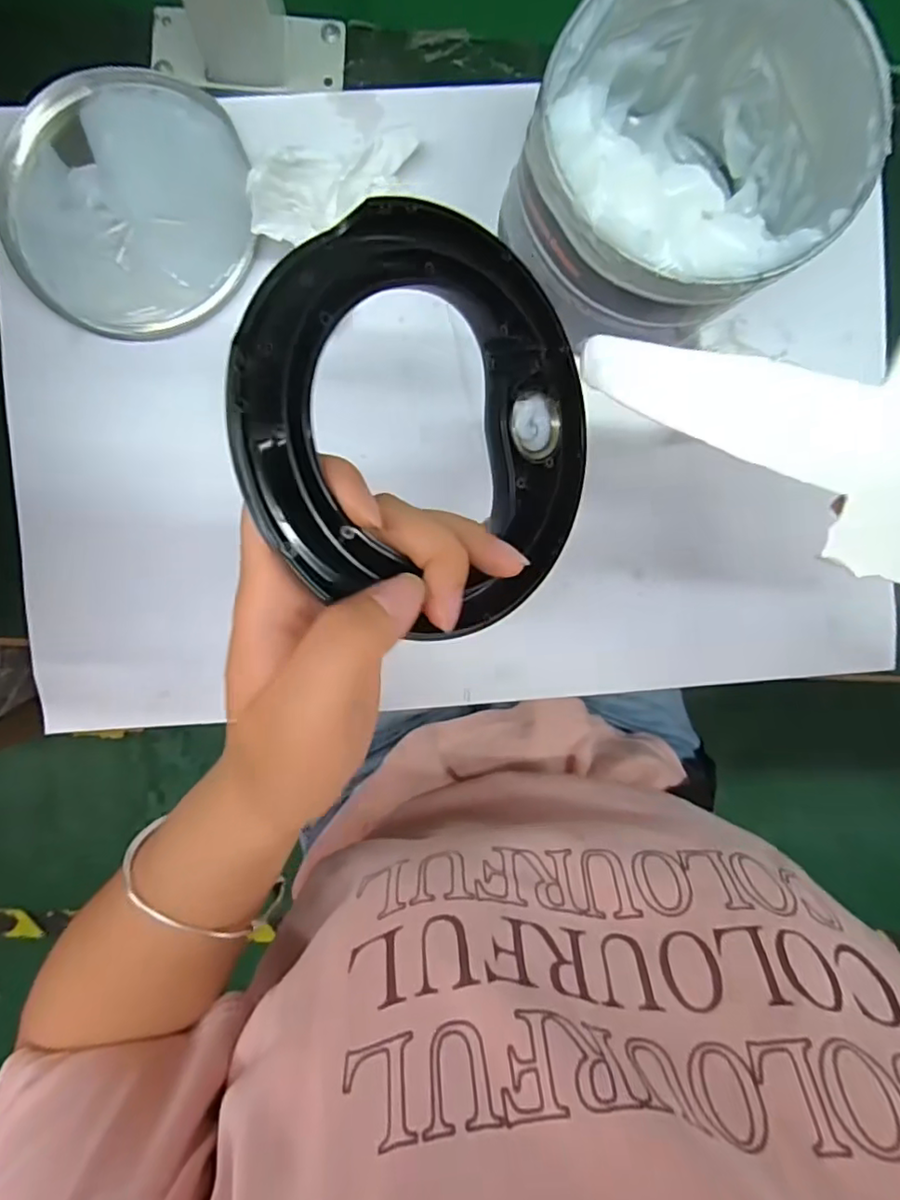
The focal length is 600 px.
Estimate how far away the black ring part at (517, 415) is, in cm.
19.1
